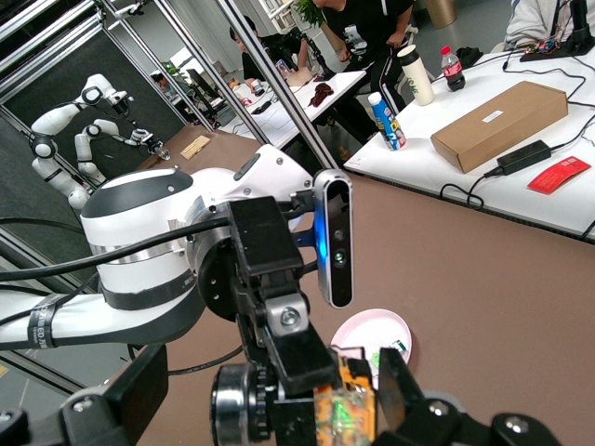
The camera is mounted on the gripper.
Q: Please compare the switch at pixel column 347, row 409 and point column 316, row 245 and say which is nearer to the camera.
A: Pretty sure it's the switch at pixel column 347, row 409.
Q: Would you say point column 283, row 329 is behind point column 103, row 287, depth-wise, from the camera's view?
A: no
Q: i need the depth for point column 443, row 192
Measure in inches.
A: About 38.1 inches.
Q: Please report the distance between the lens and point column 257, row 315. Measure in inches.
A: Around 7.4 inches.
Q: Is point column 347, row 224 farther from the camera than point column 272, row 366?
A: yes
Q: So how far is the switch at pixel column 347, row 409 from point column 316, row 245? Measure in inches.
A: Around 4.8 inches.
